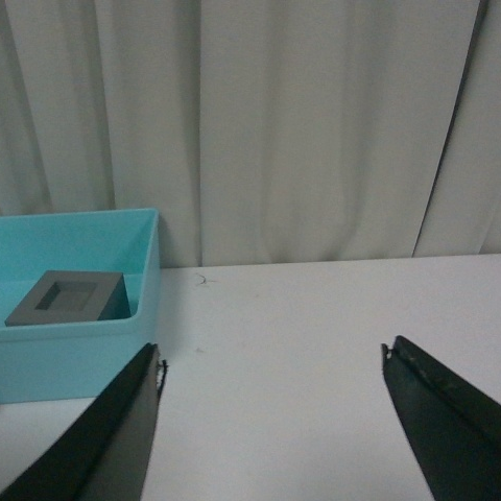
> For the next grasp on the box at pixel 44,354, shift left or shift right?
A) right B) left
B
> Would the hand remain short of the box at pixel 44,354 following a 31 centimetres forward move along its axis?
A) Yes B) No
B
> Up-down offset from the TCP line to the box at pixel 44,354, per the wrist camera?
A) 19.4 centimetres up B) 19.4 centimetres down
B
